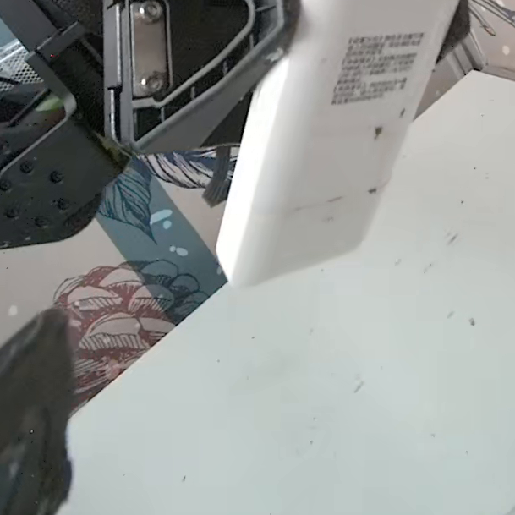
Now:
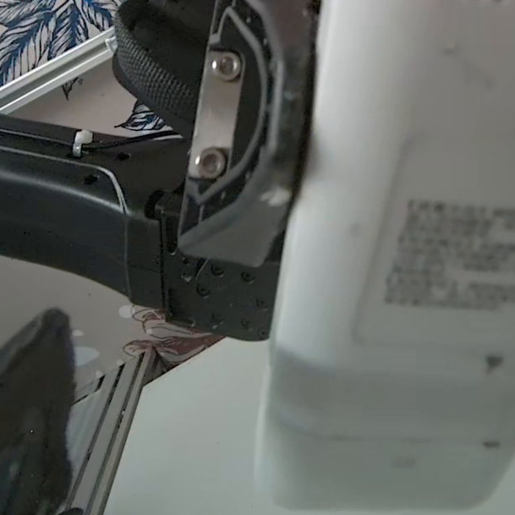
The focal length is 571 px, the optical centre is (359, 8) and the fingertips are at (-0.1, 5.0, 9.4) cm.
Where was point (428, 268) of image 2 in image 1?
[353, 78]
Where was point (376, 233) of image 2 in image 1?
[333, 61]
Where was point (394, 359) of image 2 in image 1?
[331, 141]
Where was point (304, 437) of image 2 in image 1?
[278, 215]
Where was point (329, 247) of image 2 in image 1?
[307, 77]
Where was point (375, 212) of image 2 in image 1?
[335, 49]
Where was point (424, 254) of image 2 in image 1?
[353, 69]
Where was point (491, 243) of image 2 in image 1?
[383, 56]
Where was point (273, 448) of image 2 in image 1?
[256, 234]
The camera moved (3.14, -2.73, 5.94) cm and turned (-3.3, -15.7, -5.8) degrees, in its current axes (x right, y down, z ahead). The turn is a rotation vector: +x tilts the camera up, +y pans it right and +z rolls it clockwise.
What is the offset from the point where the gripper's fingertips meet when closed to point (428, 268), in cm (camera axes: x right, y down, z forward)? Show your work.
Same point in image 1: (353, 78)
Lens distortion: small
Corrected for the turn = (353, 78) rotated by (3.3, 15.7, 5.8) degrees = (507, 54)
Parallax in y = 54 − 268 = -214 px
Pixels from centre = 54 − 8 = 46 px
Depth = (focal length × move down − pixels from centre × move ahead) / parallax = (571 × (-2.73) − 46 × 5.94) / (-214) = (-1558.83 − 273.24) / (-214) = -1832.07 / (-214) = 8.6 cm
Right of the camera ≈ 1.0 cm
Down from the camera ≈ 3.6 cm
Offset = (right, down, depth) − fingertips = (1.0, 3.6, 8.6) − (-0.1, 5.0, 9.4) = (1.1, -1.4, -0.8) cm
Would closing now pinch that exact spot? maybe
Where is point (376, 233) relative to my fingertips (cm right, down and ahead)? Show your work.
Same point in image 1: (333, 61)
Lens distortion: small
Corrected for the turn = (333, 61) rotated by (3.3, 15.7, 5.8) degrees = (488, 34)
Parallax in y = 34 − 233 = -199 px
Pixels from centre = 34 − 8 = 26 px
Depth = (focal length × move down − pixels from centre × move ahead) / parallax = (571 × (-2.73) − 26 × 5.94) / (-199) = (-1558.83 − 154.44) / (-199) = -1713.27 / (-199) = 8.6 cm
Right of the camera ≈ 0.3 cm
Down from the camera ≈ 3.2 cm
Offset = (right, down, depth) − fingertips = (0.3, 3.2, 8.6) − (-0.1, 5.0, 9.4) = (0.4, -1.8, -0.8) cm
Would closing now pinch that exact spot? no
